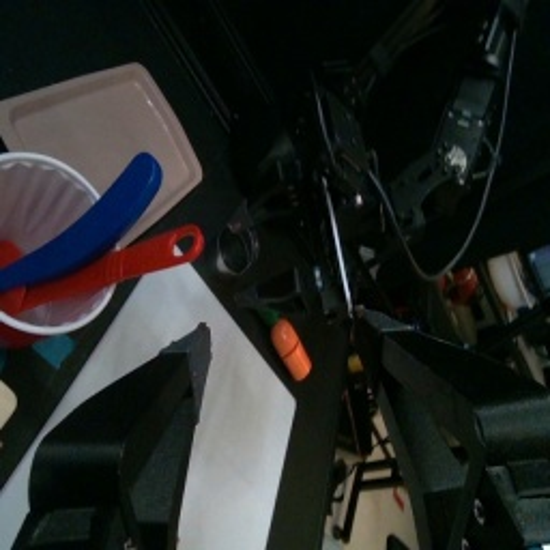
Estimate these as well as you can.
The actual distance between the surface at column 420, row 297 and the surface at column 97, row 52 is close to 927 millimeters.
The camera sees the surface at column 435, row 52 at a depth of 540 millimeters.
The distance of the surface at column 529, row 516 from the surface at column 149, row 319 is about 374 millimeters.
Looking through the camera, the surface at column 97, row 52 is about 432 millimeters away.
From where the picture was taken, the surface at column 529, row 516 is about 65 millimeters away.
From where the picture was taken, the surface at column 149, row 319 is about 387 millimeters away.
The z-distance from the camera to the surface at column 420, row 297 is 1005 millimeters.
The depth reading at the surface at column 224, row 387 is 443 millimeters.
